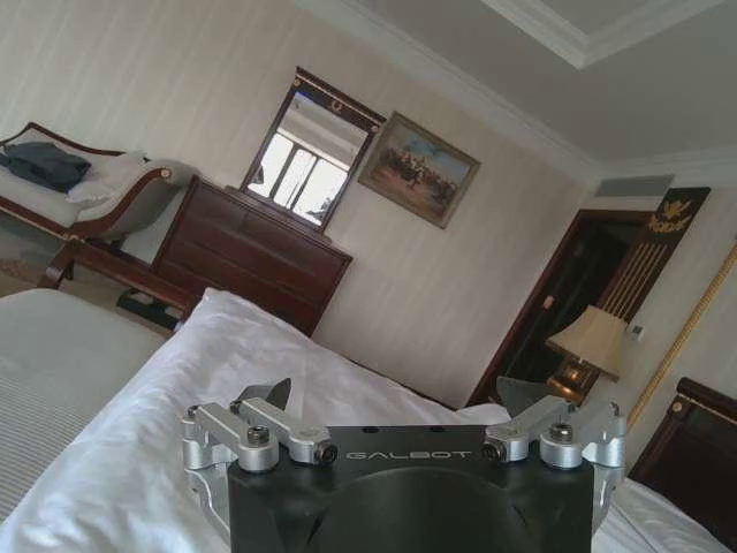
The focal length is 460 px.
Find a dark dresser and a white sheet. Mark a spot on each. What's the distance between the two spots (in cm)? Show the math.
Dark dresser: pixel (232, 242), depth: about 294.4 cm
White sheet: pixel (113, 494), depth: about 57.1 cm
Difference in the image plane: about 78.0 cm
Depth difference = 294.4 - 57.1 = 237.3 cm
Straight-line distance = sqrt(difference in the image plane^2 + depth difference^2) = sqrt(78.0^2 + 237.3^2) = 249.8 cm
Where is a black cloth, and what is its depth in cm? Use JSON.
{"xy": [42, 164], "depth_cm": 261.3}
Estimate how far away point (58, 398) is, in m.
0.95
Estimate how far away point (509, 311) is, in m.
3.84
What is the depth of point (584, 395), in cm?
272.0
